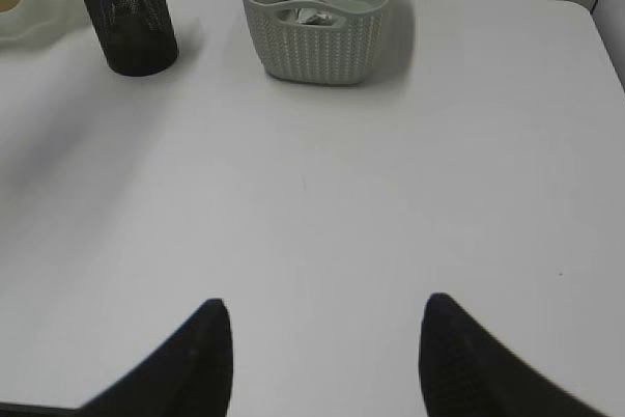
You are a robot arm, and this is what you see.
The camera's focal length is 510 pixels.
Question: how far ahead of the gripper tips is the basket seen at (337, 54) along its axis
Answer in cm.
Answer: About 42 centimetres

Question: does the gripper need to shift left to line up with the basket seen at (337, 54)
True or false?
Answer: False

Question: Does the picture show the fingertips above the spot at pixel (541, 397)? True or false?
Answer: True

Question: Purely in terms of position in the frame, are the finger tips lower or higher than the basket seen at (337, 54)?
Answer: Lower

